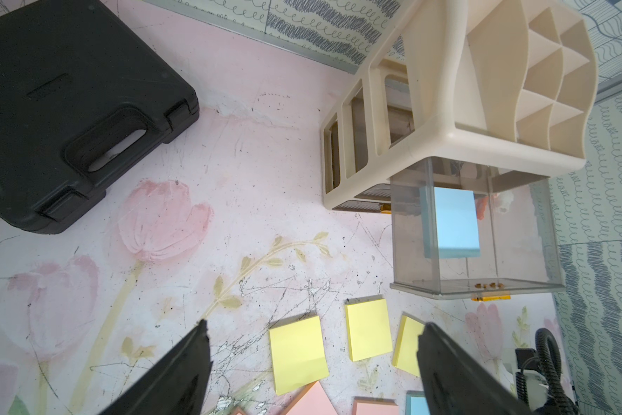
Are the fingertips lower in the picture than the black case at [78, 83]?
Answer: yes
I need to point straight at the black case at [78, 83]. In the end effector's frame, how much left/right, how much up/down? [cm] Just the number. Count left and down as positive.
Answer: [+26.8, -8.2]
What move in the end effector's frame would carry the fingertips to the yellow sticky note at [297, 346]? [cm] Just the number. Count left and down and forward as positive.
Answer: [+2.5, +23.5, +15.4]
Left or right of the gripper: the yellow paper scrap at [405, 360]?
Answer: right
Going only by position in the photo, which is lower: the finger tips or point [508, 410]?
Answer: point [508, 410]
